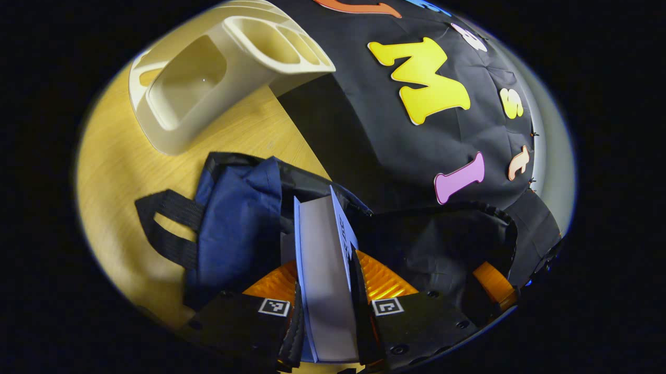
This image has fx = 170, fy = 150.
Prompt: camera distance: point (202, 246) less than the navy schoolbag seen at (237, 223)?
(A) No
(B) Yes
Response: B

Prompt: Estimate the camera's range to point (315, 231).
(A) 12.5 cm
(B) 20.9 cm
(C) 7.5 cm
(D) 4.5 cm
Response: A

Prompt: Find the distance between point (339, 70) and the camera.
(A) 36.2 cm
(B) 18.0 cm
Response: A

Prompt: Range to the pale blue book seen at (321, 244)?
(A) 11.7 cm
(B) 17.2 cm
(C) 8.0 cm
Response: A

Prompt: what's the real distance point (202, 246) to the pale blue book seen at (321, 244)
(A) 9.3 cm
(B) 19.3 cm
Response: A

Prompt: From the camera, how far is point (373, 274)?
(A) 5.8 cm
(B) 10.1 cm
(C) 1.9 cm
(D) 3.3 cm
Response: B

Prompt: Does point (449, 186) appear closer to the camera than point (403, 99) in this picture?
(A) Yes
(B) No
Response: B

